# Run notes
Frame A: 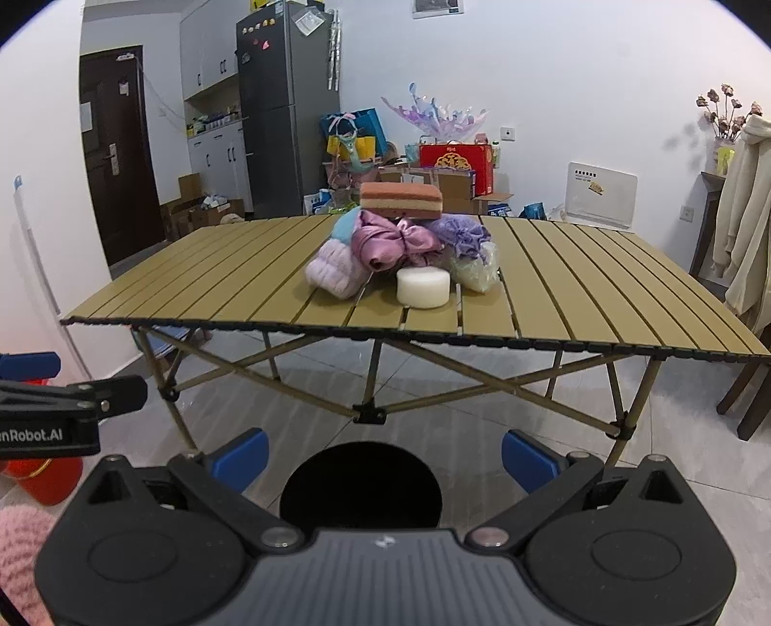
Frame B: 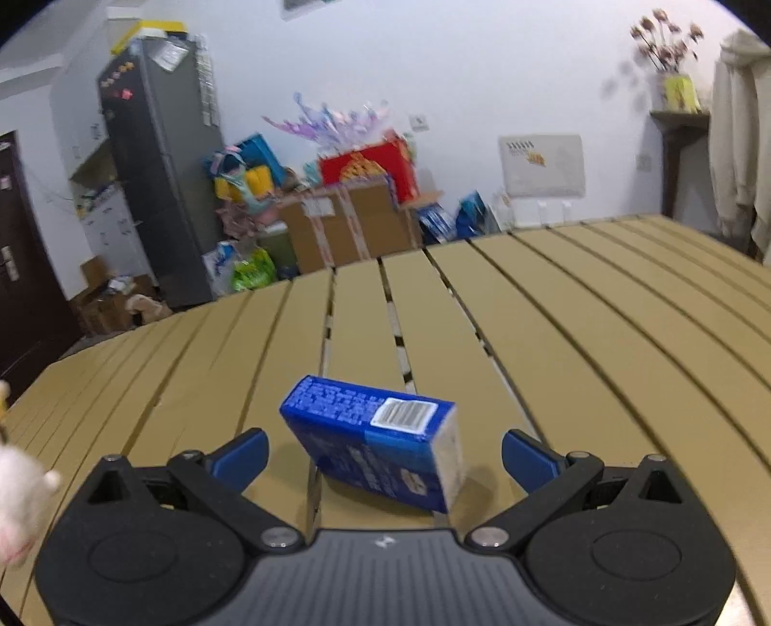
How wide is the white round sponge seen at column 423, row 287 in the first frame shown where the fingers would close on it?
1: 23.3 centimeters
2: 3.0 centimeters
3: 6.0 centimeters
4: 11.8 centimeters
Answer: 3
